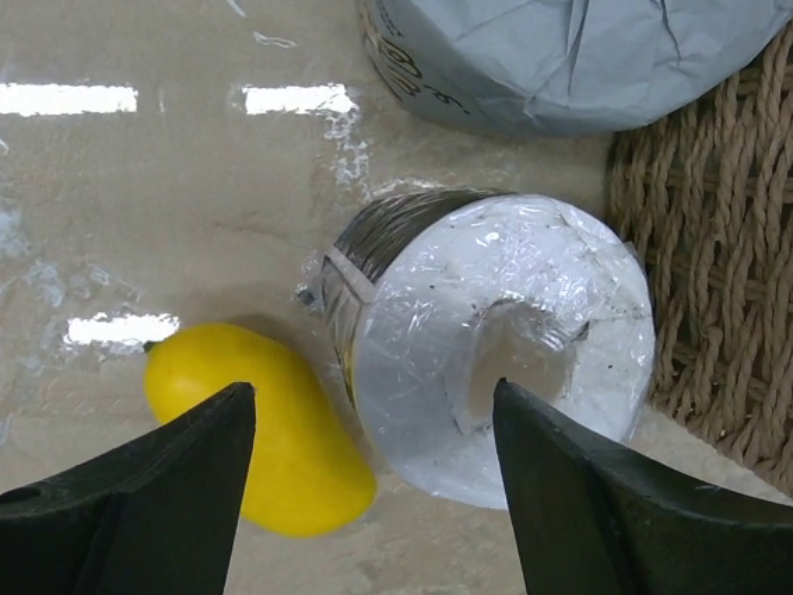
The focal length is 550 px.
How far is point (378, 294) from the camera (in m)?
0.152
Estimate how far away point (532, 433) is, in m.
0.112
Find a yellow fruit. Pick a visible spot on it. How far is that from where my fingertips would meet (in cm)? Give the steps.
Where the fingertips would meet: pixel (372, 394), depth ≈ 14.9 cm
Yellow fruit: pixel (312, 483), depth ≈ 23.0 cm
Forward = object depth − fingertip depth = 23.0 − 14.9 = 8.1 cm
Right of the fingertips ≈ -2.6 cm
Down from the fingertips ≈ 4.7 cm
Distance = √(forward² + right² + down²) = √(8.1² + (-2.6)² + 4.7²) = 9.7 cm
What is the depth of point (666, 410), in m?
0.223
